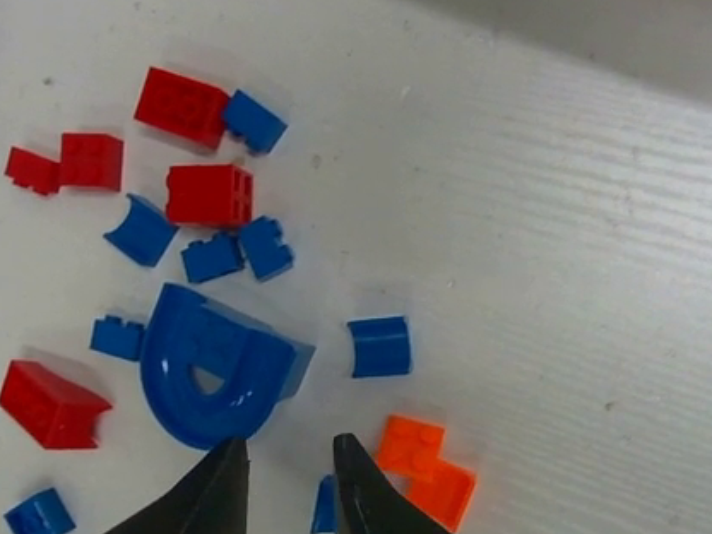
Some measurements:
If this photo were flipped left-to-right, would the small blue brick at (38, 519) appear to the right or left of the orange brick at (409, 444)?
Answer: right
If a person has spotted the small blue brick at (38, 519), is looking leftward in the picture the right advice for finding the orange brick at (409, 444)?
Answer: no
